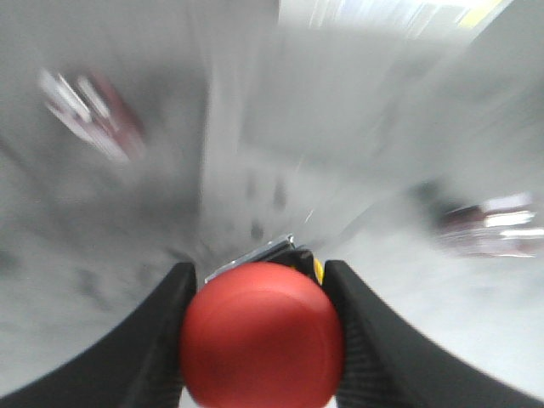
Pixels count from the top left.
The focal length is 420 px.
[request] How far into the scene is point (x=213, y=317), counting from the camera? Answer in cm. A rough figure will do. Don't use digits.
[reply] Nine centimetres
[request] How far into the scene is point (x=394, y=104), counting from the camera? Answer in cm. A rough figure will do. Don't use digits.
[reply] Twenty-nine centimetres
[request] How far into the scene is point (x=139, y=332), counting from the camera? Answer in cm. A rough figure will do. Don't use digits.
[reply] Eight centimetres
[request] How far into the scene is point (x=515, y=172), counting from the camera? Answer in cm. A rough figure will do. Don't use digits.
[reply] Twenty-seven centimetres
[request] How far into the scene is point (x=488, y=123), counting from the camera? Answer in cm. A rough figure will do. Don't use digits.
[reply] Twenty-eight centimetres
